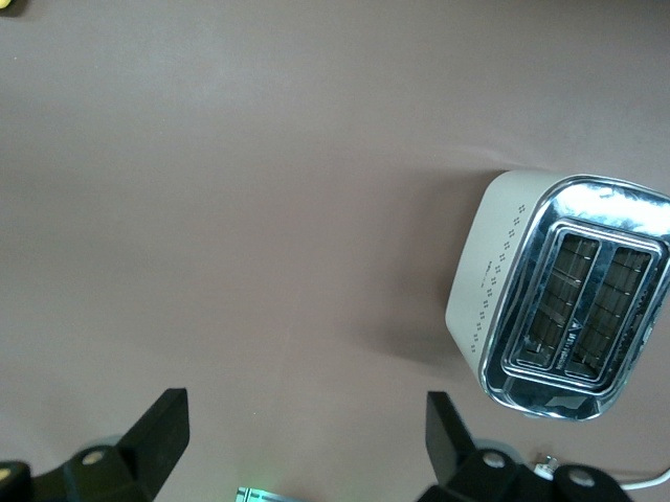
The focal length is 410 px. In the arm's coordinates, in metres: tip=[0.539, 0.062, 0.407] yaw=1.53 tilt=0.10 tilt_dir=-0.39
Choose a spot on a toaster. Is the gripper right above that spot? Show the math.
Toaster: at (559, 290)
Spot straight below the gripper: (336, 235)
Offset right in the picture ≈ 0.232 m
Offset up in the picture ≈ -0.033 m
Picture right, in the arm's axes = (cos(yaw), sin(yaw)) = (cos(1.53), sin(1.53)) = (0.041, 0.999)
Picture up, in the arm's axes = (-sin(yaw), cos(yaw)) = (-0.999, 0.041)
Move = offset right × picture right + offset up × picture up = 0.232 × (0.041, 0.999) + (-0.033) × (-0.999, 0.041) = (0.042, 0.230) m
New position = tip + move = (0.539, 0.062) + (0.042, 0.230) = (0.581, 0.292) m
Length of the move = √(0.042² + 0.230²) = 0.234 m
Lined up (within 0.02 m)? 0.234 ≥ 0.02, so no
